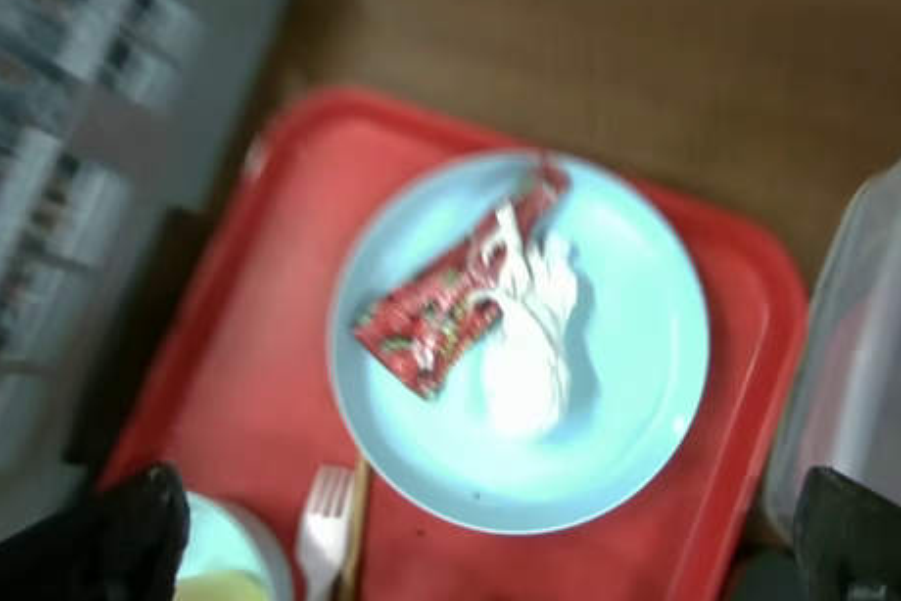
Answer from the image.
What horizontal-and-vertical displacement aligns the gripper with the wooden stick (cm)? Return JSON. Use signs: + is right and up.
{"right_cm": -7.1, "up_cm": -20.3}

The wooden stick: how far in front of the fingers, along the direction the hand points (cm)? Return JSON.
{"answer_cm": 14.9}

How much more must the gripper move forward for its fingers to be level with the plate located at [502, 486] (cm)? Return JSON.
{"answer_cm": 16.8}

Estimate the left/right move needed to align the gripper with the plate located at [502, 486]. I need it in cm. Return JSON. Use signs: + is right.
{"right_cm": 0.5}

